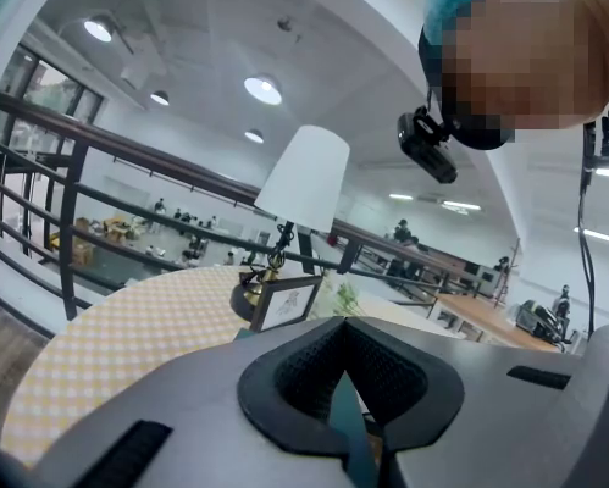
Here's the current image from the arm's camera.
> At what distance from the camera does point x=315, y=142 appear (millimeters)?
Close to 281 mm.
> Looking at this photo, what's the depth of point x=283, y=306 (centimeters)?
Looks like 33.0 cm.
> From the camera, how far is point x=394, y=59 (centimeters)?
I'd estimate 73.8 cm.
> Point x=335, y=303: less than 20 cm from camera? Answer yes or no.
no
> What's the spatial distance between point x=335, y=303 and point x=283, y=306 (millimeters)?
Roughly 136 mm in a straight line.
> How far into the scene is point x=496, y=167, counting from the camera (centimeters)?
That's 119.7 cm.
